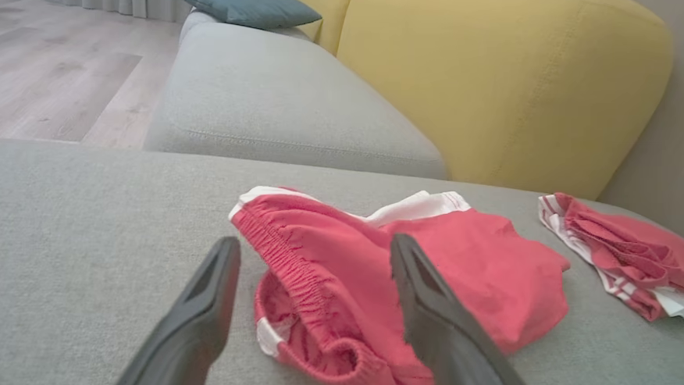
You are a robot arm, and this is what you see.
> Distance of the point at x=418, y=3 from the lens?
About 105.1 cm from the camera.
> Which is closest to the camera between the point at x=521, y=87 and the point at x=272, y=317?
The point at x=272, y=317 is closer.
> Say which is more distant from the camera: the point at x=500, y=94 or the point at x=274, y=19.
It's the point at x=274, y=19.
> Judging by depth only, is the point at x=633, y=90 nearer to the viewer than the point at x=361, y=197? Answer yes or no.
no
